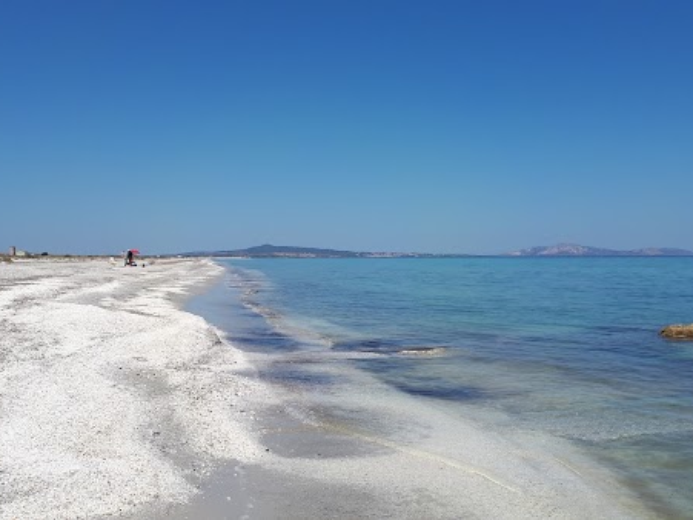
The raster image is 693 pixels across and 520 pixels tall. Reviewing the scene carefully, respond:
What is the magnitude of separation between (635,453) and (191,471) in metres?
7.38

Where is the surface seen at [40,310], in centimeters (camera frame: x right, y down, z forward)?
(-1278, 209, 2438)

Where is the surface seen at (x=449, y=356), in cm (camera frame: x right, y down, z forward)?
(350, 328, 2000)

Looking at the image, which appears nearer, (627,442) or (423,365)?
(627,442)

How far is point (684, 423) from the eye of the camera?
1193 centimetres

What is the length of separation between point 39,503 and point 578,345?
20581 mm

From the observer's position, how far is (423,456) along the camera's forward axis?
9.62 metres

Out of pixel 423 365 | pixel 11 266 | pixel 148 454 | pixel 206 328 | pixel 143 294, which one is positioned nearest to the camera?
pixel 148 454

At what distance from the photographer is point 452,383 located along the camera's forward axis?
1568 centimetres

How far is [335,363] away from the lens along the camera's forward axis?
1831 cm

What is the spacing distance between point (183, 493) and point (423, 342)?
16.7m

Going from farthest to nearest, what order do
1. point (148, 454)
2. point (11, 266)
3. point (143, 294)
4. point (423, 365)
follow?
point (11, 266) > point (143, 294) > point (423, 365) > point (148, 454)

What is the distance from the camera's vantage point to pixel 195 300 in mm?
40653

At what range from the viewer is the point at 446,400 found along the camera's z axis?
13.8 metres

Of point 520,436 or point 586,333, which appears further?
point 586,333

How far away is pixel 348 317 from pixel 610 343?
1396cm

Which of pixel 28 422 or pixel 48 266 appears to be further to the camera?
pixel 48 266

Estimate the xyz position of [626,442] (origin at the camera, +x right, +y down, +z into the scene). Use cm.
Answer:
(505, 329, 1063)

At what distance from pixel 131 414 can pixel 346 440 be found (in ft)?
13.2

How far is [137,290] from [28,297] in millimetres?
12902

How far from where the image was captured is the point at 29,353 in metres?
15.4

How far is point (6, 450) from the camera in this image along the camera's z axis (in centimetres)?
844

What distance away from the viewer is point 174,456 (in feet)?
29.3
